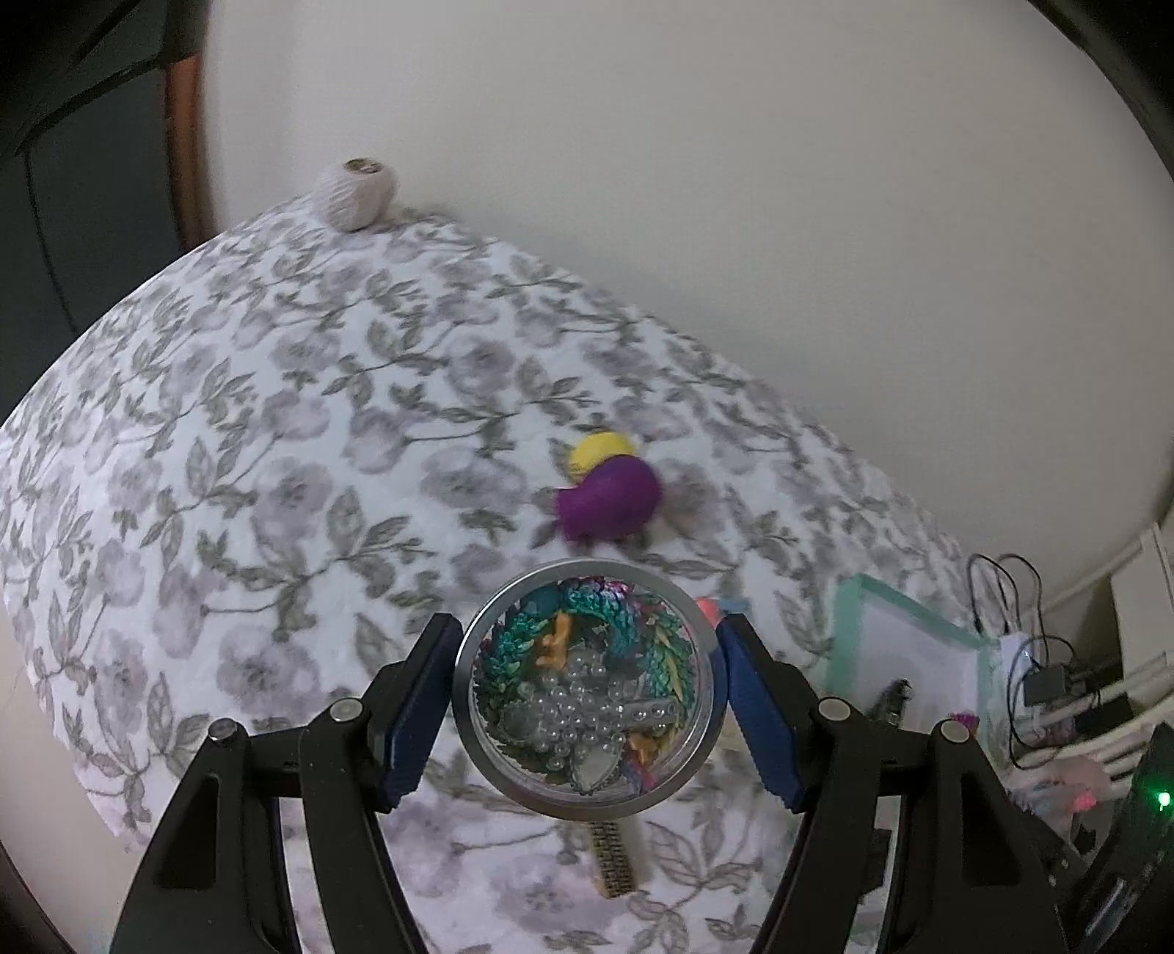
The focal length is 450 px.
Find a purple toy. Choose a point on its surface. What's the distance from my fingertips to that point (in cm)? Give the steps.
Where the fingertips would meet: at (584, 621), depth ≈ 13.1 cm
Purple toy: at (617, 498), depth ≈ 27.6 cm
Ahead = object depth - fingertip depth = 27.6 - 13.1 = 14.5 cm
Right of the fingertips ≈ 2.0 cm
Down from the fingertips ≈ -3.8 cm
Straight-line distance = √(ahead² + right² + down²) = √(14.5² + 2.0² + (-3.8)²) = 15.1 cm
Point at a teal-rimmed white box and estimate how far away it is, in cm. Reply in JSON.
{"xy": [886, 637], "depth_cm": 32.8}
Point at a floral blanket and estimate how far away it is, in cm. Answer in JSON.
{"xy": [312, 442], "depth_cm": 29.0}
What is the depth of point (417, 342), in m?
0.365
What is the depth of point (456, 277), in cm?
42.7
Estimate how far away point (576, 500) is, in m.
0.281
